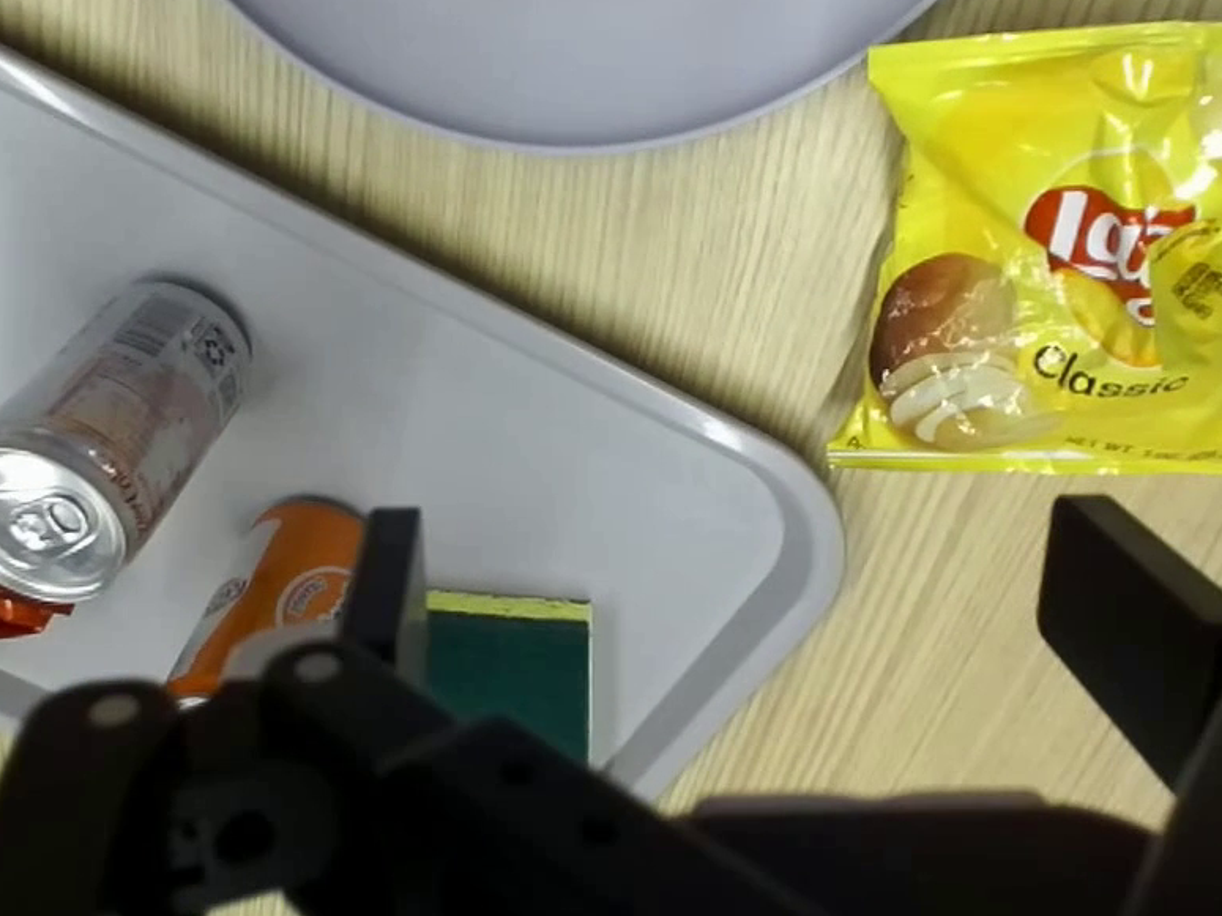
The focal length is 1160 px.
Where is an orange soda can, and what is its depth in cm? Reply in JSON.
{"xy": [287, 582], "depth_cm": 39.9}
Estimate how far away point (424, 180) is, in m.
0.365
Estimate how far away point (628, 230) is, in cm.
36.3
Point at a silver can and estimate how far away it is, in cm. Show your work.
Position in the image: (62, 483)
Endpoints: (30, 380), (174, 498)
Apparent span = sqrt((174 - 30)**2 + (498 - 380)**2) = 186 px
Real span ~ 5.1 cm
Distance = focal length * real span / apparent span = 1160 * 5.1 / 186 = 31.8 cm
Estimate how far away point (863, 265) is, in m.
0.359
